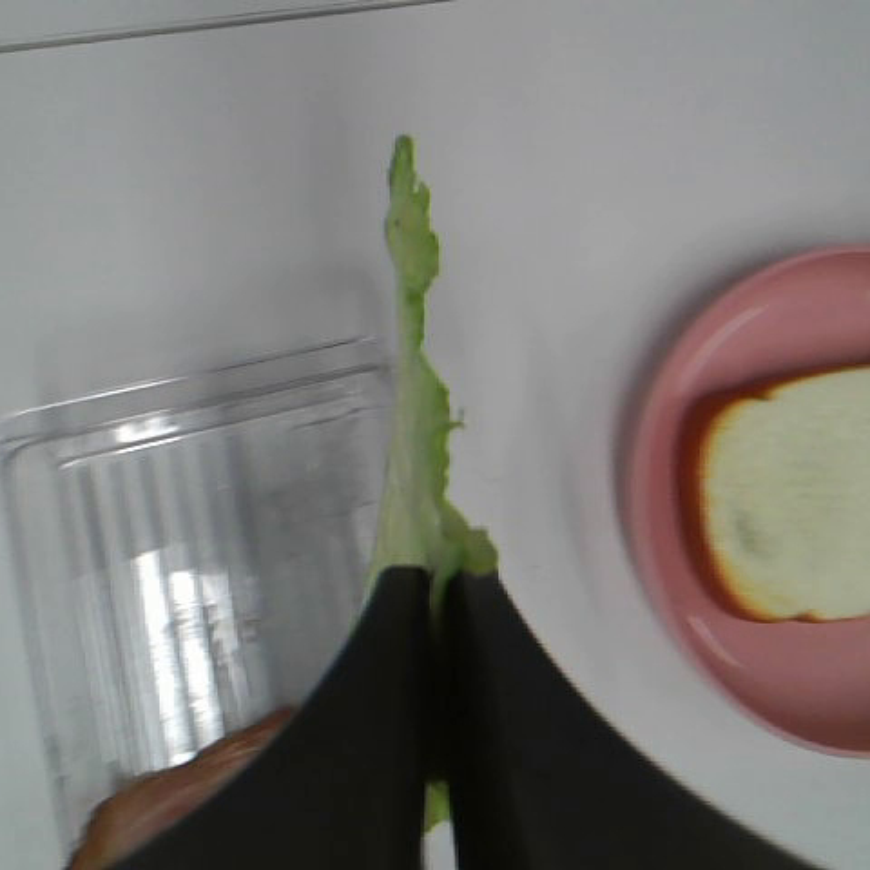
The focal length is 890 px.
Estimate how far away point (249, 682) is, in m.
0.347
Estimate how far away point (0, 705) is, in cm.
33.1
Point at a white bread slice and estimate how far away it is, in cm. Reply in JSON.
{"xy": [843, 506], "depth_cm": 36.6}
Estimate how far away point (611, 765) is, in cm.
7.3
